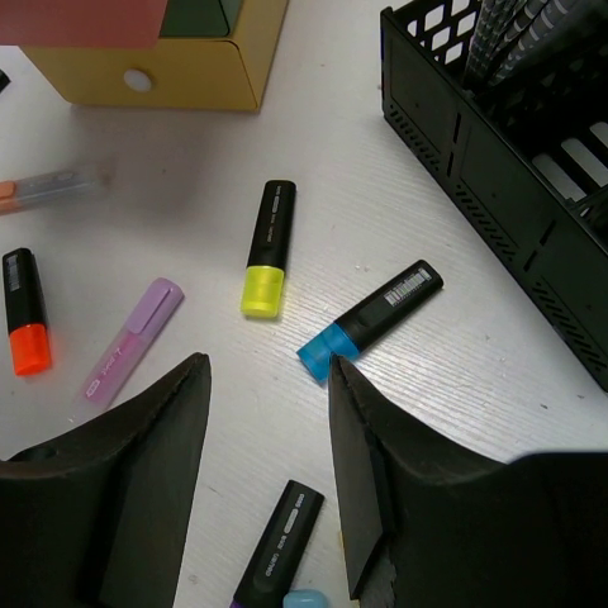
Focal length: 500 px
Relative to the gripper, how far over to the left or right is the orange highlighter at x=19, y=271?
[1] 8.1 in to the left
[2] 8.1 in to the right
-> [1] 8.1 in to the left
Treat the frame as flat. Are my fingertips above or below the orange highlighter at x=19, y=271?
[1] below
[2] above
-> [1] below
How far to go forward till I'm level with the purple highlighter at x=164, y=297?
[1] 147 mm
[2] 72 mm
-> [1] 147 mm
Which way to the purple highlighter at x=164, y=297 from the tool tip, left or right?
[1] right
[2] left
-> [2] left
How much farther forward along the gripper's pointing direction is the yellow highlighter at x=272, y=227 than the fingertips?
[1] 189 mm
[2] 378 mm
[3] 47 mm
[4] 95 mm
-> [1] 189 mm
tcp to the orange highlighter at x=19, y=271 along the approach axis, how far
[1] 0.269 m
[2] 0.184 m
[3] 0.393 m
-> [2] 0.184 m
